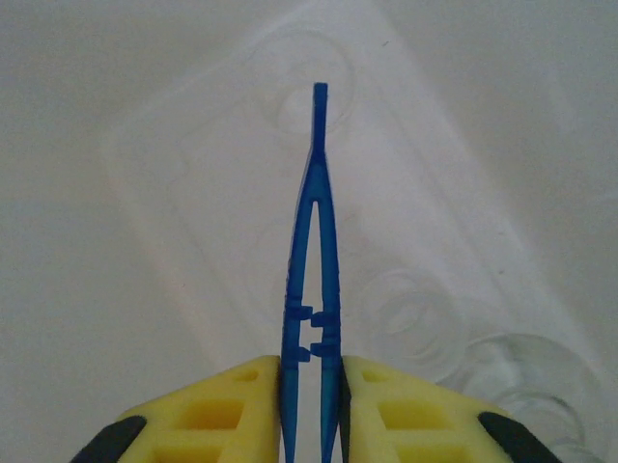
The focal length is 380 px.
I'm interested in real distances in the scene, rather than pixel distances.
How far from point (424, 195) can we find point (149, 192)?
0.529ft

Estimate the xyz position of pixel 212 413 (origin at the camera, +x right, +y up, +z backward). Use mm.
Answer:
(-17, -34, -71)

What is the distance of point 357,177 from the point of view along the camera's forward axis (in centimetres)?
21.5

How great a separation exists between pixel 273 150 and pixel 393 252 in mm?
90

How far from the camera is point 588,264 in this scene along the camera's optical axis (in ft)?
0.684

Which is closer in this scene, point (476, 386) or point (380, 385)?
point (380, 385)

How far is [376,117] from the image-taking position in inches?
8.38

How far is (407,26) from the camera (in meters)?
0.209

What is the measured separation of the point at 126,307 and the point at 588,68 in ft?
0.979

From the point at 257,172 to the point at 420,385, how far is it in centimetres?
16.7

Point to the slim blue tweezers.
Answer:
[314, 241]

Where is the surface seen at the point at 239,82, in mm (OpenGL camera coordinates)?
(-37, 87, -219)

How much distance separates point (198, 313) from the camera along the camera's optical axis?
0.744 feet

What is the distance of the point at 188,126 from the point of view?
22.3 centimetres

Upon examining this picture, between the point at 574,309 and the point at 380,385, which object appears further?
the point at 574,309

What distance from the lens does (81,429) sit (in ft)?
0.765

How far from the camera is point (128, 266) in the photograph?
22.9cm
